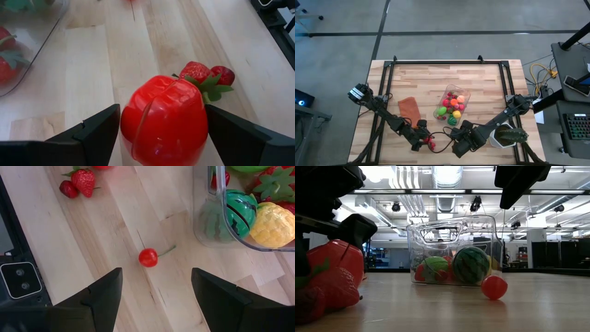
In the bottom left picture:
fingertips to the cherry at 148,257 along approach axis: 3.3in
side shift to align with the cherry at 148,257: Left by 0.4in
